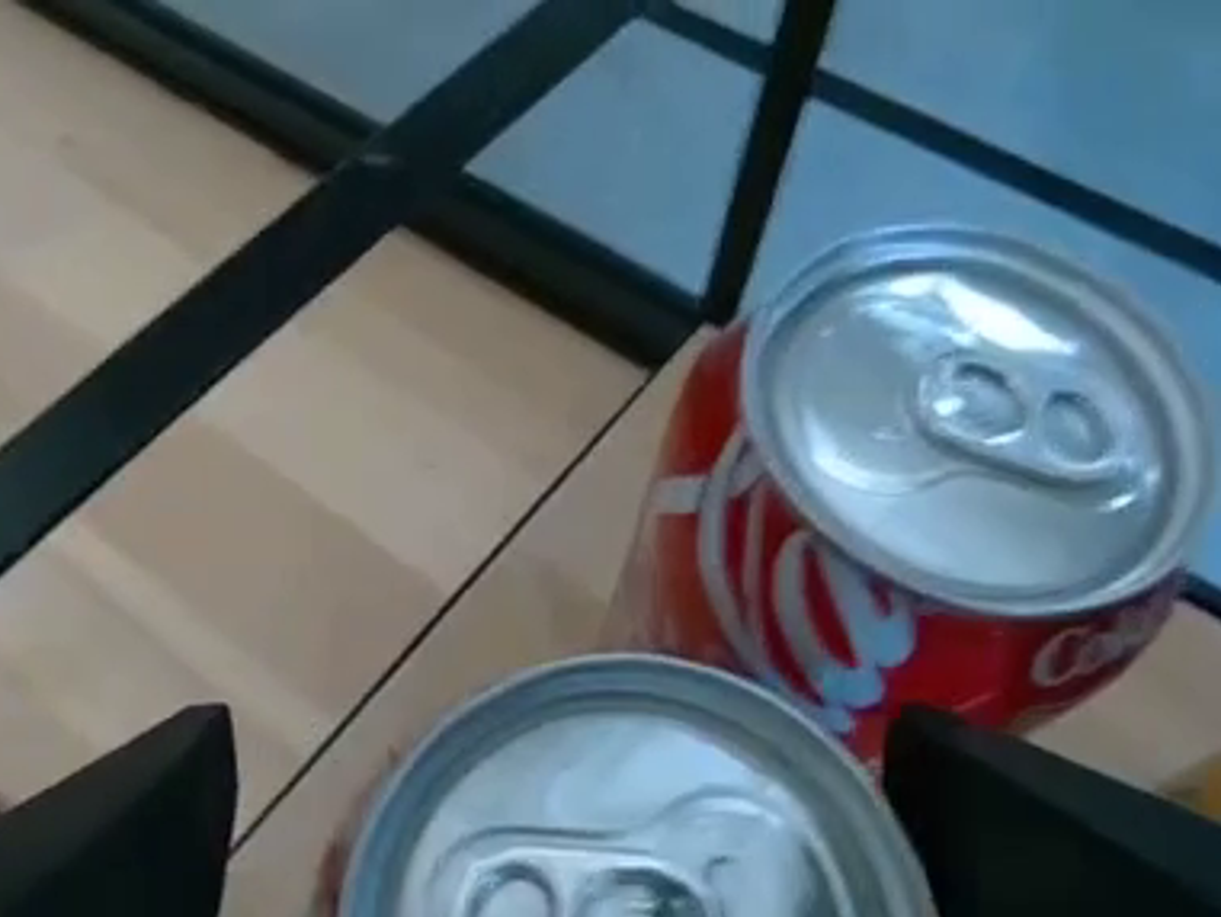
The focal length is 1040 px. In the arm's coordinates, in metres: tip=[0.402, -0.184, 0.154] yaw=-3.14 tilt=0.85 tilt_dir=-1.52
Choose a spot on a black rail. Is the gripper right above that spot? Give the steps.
Black rail: pixel (81, 418)
Spot straight below the gripper: (566, 757)
Error right in the picture ≈ -0.049 m
Error up in the picture ≈ 0.029 m
Picture right, in the arm's axes = (cos(yaw), sin(yaw)) = (cos(-3.14), sin(-3.14)) = (-1.000, -0.002)
Picture up, in the arm's axes = (-sin(yaw), cos(yaw)) = (0.002, -1.000)
Move = error right × picture right + error up × picture up = -0.049 × (-1.000, -0.002) + 0.029 × (0.002, -1.000) = (0.049, -0.029) m
Goal = tip + move = (0.402, -0.184) + (0.049, -0.029) = (0.451, -0.213) m
Distance to move = √(0.049² + (-0.029)²) = 0.057 m
Lined up (within 0.02 m)? 0.057 ≥ 0.02, so no
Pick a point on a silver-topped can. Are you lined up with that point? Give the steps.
Silver-topped can: pixel (642, 915)
Spot straight below the gripper: (566, 757)
Error right in the picture ≈ 0.006 m
Error up in the picture ≈ -0.018 m
Picture right, in the arm's axes = (cos(yaw), sin(yaw)) = (cos(-3.14), sin(-3.14)) = (-1.000, -0.002)
Picture up, in the arm's axes = (-sin(yaw), cos(yaw)) = (0.002, -1.000)
Move = error right × picture right + error up × picture up = 0.006 × (-1.000, -0.002) + (-0.018) × (0.002, -1.000) = (-0.006, 0.018) m
Goal = tip + move = (0.402, -0.184) + (-0.006, 0.018) = (0.396, -0.166) m
Distance to move = √((-0.006)² + 0.018²) = 0.019 m
Lined up (within 0.02 m)? 0.019 < 0.02, so yes
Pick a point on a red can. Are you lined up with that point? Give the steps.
Red can: pixel (946, 482)
Spot straight below the gripper: (566, 757)
Error right in the picture ≈ 0.044 m
Error up in the picture ≈ 0.030 m
Picture right, in the arm's axes = (cos(yaw), sin(yaw)) = (cos(-3.14), sin(-3.14)) = (-1.000, -0.002)
Picture up, in the arm's axes = (-sin(yaw), cos(yaw)) = (0.002, -1.000)
Move = error right × picture right + error up × picture up = 0.044 × (-1.000, -0.002) + 0.030 × (0.002, -1.000) = (-0.044, -0.030) m
Goal = tip + move = (0.402, -0.184) + (-0.044, -0.030) = (0.358, -0.214) m
Distance to move = √((-0.044)² + (-0.030)²) = 0.053 m
Lined up (within 0.02 m)? 0.053 ≥ 0.02, so no
